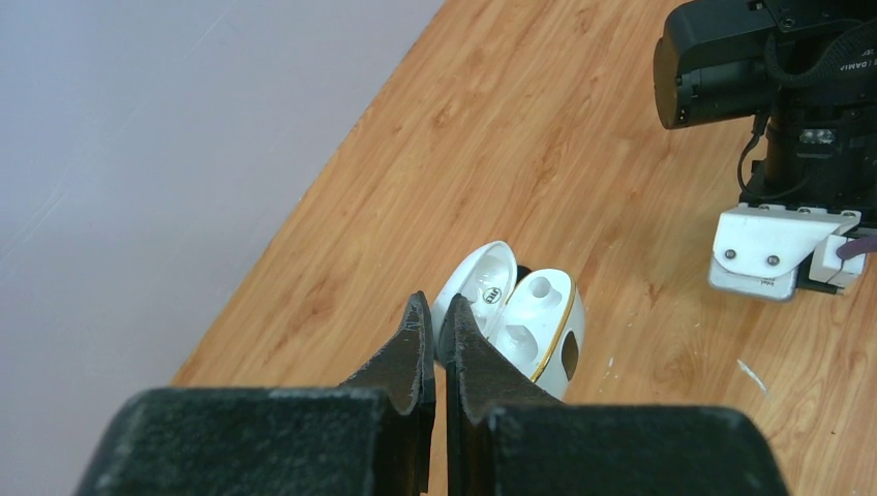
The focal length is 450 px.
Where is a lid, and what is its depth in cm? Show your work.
Position in the image: (482, 279)
Endpoints: (451, 277), (498, 312)
Apparent span = √((498 − 451)² + (312 − 277)²) = 59 px
Real span ≈ 2.0 cm
Distance from the camera = focal length × real span ÷ apparent span = 450 × 2.0 ÷ 59 = 15.3 cm
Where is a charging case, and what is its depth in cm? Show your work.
Position in the image: (527, 312)
Endpoints: (448, 280), (582, 344)
Apparent span = √((582 − 448)² + (344 − 280)²) = 148 px
Real span ≈ 5.1 cm
Distance from the camera = focal length × real span ÷ apparent span = 450 × 5.1 ÷ 148 = 15.5 cm
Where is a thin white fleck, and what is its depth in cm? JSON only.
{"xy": [744, 367], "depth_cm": 35.4}
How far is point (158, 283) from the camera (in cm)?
55.2
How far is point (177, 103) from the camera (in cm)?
50.7
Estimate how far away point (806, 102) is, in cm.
24.9
